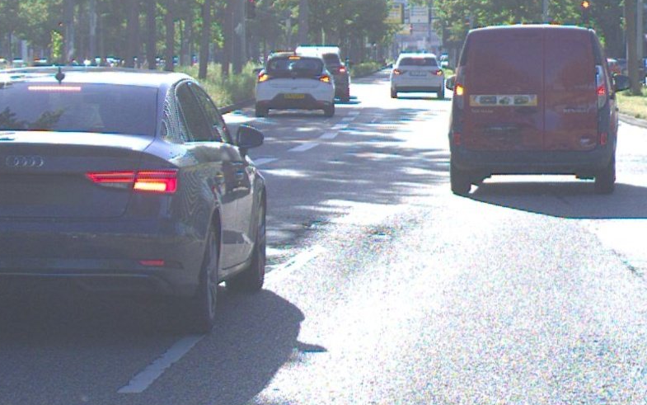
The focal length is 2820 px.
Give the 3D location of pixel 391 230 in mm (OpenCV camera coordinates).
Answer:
(559, 227, 23156)

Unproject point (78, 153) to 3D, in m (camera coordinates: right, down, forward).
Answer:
(-1.18, -0.23, 13.70)

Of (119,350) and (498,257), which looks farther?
(498,257)

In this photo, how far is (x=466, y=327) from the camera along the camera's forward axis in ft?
50.9

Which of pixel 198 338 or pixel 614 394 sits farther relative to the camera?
pixel 198 338

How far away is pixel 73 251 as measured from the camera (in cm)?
1363

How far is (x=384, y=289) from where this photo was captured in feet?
57.9

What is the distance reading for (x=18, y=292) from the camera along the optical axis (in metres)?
13.8

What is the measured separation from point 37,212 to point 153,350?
1.00 metres

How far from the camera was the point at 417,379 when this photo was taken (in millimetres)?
13133

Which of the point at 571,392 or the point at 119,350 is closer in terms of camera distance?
the point at 571,392

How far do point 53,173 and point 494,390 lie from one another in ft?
7.96

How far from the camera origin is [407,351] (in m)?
14.3

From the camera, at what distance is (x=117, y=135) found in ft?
46.1

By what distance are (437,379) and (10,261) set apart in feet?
7.12

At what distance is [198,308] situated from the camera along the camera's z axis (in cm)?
1423

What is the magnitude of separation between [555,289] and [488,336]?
285cm

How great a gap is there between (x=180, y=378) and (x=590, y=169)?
16.5 metres

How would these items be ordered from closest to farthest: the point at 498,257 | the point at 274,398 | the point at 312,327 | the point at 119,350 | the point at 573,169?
the point at 274,398 → the point at 119,350 → the point at 312,327 → the point at 498,257 → the point at 573,169

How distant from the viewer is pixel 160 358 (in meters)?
13.8

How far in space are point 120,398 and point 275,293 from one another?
4.91 meters

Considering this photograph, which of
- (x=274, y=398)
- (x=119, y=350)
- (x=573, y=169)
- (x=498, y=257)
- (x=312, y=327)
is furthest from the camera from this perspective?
(x=573, y=169)

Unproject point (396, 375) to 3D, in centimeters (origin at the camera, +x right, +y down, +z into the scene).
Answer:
(34, 80, 1327)
